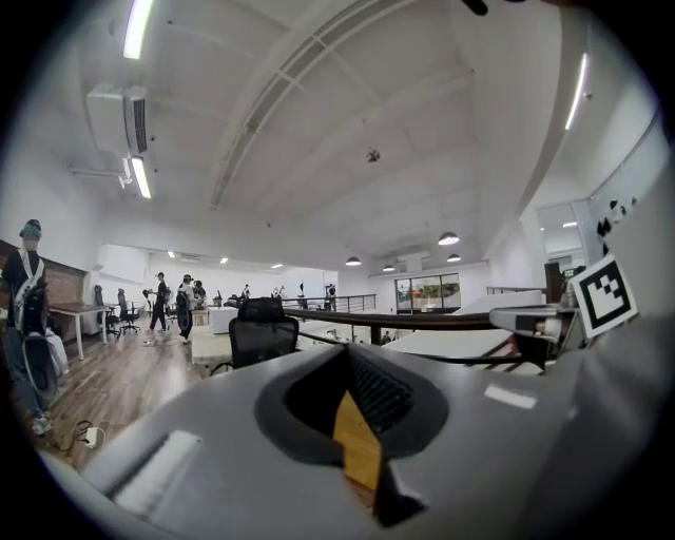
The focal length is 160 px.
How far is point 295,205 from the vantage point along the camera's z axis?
3.857 metres

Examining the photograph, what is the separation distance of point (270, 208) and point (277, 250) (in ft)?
4.032

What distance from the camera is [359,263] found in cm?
533.4

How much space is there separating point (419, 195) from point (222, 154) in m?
4.188

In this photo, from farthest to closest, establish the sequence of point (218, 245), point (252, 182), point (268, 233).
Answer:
1. point (268, 233)
2. point (218, 245)
3. point (252, 182)

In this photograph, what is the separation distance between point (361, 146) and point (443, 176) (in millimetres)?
1955

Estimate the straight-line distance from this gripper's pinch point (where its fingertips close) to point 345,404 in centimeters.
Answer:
58.3

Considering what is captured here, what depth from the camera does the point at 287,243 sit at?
4645 millimetres

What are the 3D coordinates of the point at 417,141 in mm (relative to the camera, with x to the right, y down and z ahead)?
(1310, -2181, 2112)

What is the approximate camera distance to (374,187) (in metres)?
3.314

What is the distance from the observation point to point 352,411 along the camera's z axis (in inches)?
17.12

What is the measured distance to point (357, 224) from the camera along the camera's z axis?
4.882 meters

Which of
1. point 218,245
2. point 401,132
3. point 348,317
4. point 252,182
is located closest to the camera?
point 348,317

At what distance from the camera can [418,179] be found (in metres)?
2.989

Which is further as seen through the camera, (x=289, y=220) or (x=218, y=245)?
(x=289, y=220)

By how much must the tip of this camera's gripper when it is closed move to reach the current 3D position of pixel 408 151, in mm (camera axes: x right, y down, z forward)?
(1216, -2173, 2214)

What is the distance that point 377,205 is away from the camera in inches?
155.31

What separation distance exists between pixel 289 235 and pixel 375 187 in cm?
287.7

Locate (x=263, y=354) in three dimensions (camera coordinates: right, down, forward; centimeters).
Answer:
(-52.6, 58.7, 93.2)

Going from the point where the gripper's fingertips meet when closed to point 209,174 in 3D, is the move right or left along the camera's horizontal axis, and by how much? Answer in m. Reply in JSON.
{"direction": "left", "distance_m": 2.516}

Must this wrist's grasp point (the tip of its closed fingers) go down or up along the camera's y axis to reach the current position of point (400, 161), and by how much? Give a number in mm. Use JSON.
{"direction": "up", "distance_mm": 2102}

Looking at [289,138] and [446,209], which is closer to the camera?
[289,138]

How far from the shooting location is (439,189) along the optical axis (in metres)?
3.180

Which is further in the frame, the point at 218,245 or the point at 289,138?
the point at 218,245

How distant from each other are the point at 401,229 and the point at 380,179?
2.437 m

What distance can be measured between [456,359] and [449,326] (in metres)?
0.182

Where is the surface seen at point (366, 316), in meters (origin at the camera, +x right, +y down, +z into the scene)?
(0.164, 0.307, 0.971)
